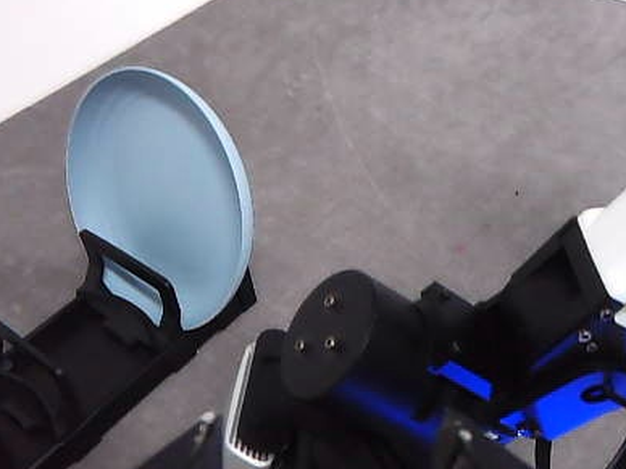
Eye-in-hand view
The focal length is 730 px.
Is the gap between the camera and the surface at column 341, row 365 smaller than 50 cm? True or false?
True
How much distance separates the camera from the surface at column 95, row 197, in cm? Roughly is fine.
The depth is 61 cm.
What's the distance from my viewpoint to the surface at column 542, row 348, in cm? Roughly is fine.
30 cm, roughly.
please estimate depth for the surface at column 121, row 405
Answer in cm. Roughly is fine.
It's about 54 cm away.
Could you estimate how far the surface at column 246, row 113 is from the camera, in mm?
Its depth is about 817 mm.
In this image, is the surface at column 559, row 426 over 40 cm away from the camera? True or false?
False
